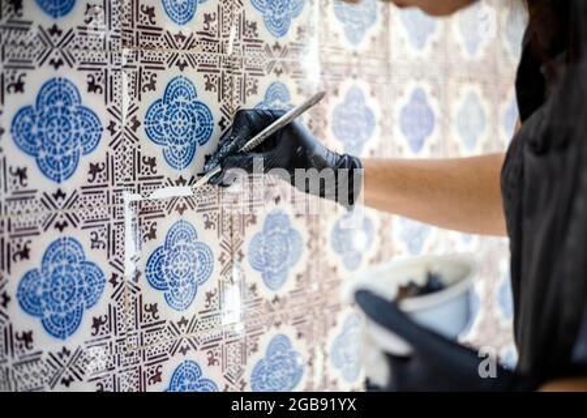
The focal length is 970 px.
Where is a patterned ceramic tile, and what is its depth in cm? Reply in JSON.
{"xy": [179, 268], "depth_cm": 95.5}
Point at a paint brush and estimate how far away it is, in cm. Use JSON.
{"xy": [268, 132], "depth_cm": 95.2}
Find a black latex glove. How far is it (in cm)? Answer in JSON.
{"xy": [433, 357], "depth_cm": 84.8}
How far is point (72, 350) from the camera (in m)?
0.887
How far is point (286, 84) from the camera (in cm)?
102.7
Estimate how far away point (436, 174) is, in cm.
113.8
